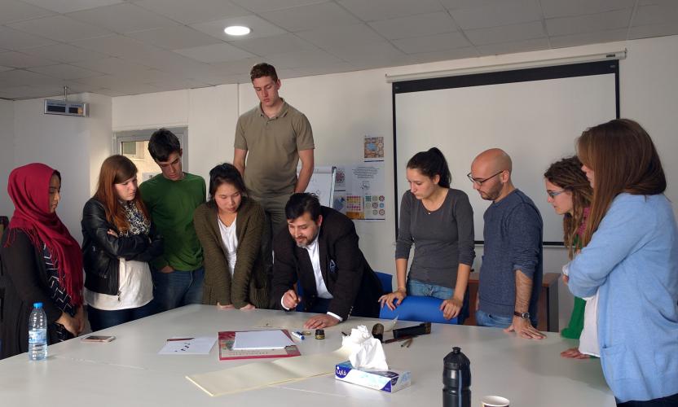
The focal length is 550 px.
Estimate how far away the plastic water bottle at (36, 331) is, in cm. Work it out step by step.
Edges: (38, 302), (37, 360)
Real size across the line of sight ≈ 21.9 cm
Size in pixels = √((38 - 37)² + (360 - 302)²) = 58 px
Distance = focal length · real size / size in pixels = 550 · 21.9 / 58 = 207.7 cm
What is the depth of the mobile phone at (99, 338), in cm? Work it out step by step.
Edges: (82, 337), (115, 339)
Real size across the line of sight ≈ 13.8 cm
Size in pixels = √((115 - 82)² + (339 - 337)²) = 33 px
Distance = focal length · real size / size in pixels = 550 · 13.8 / 33 = 230.0 cm
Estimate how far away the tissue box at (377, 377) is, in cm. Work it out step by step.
Edges: (335, 370), (410, 383)
Real size across the line of sight ≈ 23.7 cm
Size in pixels = √((410 - 335)² + (383 - 370)²) = 76 px
Distance = focal length · real size / size in pixels = 550 · 23.7 / 76 = 171.5 cm
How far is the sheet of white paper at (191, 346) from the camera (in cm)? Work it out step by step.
Edges: (163, 345), (214, 345)
Real size across the line of sight ≈ 20.1 cm
Size in pixels = 214 - 163 = 51 px
Distance = focal length · real size / size in pixels = 550 · 20.1 / 51 = 216.8 cm
